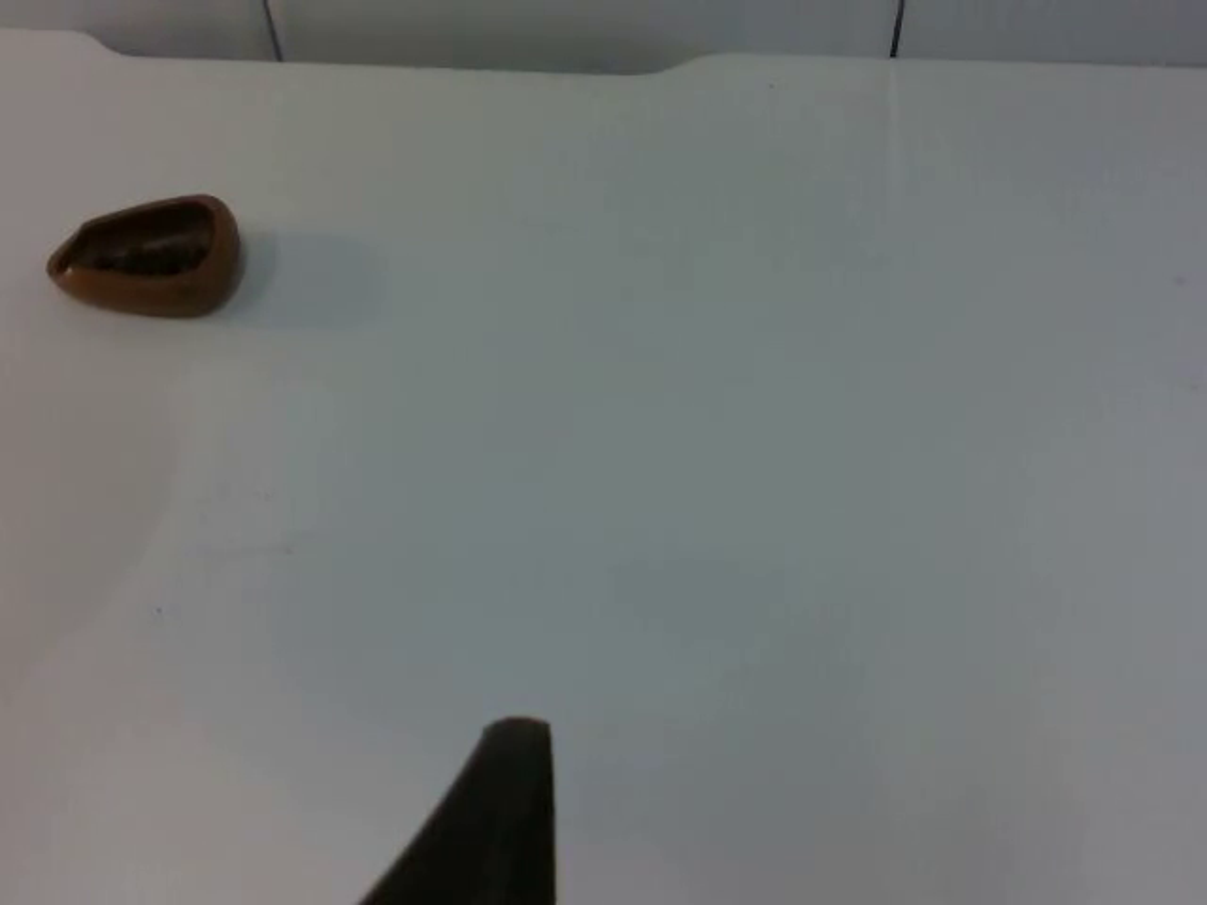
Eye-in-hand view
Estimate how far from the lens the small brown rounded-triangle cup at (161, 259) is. I'd estimate 59.7 centimeters.
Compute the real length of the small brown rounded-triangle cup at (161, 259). Somewhere around 9.5 centimeters.
